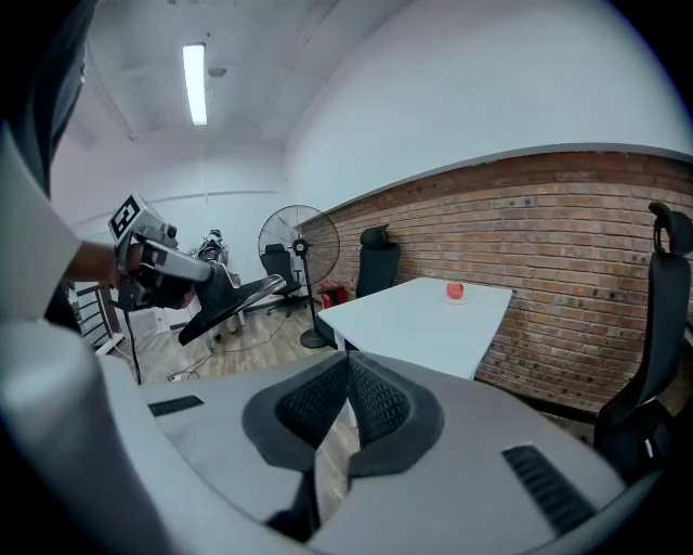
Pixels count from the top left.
[request] I want to know how far the surface at (216, 296) is from the camera. Round it. Tell me briefly.
[reply] 0.2 m, roughly.
[request] Camera-to-surface at (249, 262) range? Round it. Tell me briefly.
[reply] About 2.8 m from the camera.
[request] Which one's further back, the surface at (222, 211) or the surface at (351, 299)? Tell me briefly.
[reply] The surface at (222, 211) is farther.
[request] Determine whether the surface at (317, 182) is positioned farther from the camera than the surface at (246, 167). (yes/no)
[reply] No.
[request] How long would a straight line from the surface at (351, 299) to the surface at (491, 305) be? Round it. Tell me briefly.
[reply] roughly 1.6 m
